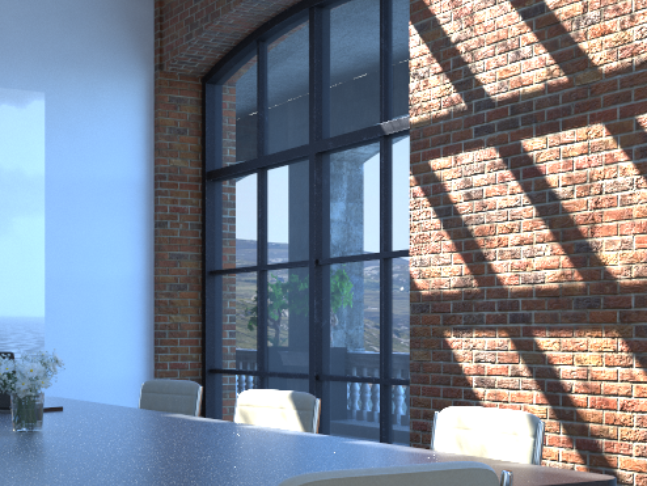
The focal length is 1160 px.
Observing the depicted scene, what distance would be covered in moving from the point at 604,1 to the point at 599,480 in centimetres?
317

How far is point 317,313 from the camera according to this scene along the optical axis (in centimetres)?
836

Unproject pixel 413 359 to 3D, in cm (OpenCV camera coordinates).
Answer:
(51, 66, 658)

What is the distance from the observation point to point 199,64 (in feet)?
32.2

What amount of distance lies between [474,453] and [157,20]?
6875mm

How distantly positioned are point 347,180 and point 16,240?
2.84 m

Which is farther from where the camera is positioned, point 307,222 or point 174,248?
point 174,248

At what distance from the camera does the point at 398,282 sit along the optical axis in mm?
7574

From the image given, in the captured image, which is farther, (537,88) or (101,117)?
(101,117)

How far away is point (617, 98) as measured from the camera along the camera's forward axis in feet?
17.5

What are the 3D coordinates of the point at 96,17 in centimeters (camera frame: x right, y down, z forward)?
(-187, -184, 971)

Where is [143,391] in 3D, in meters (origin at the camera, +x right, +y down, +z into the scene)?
(-0.99, 0.82, 6.35)

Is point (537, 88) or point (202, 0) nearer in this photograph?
point (537, 88)

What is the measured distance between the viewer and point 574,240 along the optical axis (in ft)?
18.1

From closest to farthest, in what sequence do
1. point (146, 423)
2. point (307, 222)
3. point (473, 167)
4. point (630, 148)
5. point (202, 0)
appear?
point (146, 423) < point (630, 148) < point (473, 167) < point (307, 222) < point (202, 0)

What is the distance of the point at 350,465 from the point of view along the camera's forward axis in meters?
3.12

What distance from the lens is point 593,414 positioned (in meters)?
5.34

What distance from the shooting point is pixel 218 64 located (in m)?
9.80

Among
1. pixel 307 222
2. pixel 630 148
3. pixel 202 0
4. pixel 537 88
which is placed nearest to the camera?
pixel 630 148

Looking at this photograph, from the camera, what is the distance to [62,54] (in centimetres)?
953

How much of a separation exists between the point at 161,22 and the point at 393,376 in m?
4.00

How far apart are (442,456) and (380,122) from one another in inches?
182

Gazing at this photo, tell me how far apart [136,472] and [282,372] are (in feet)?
19.1
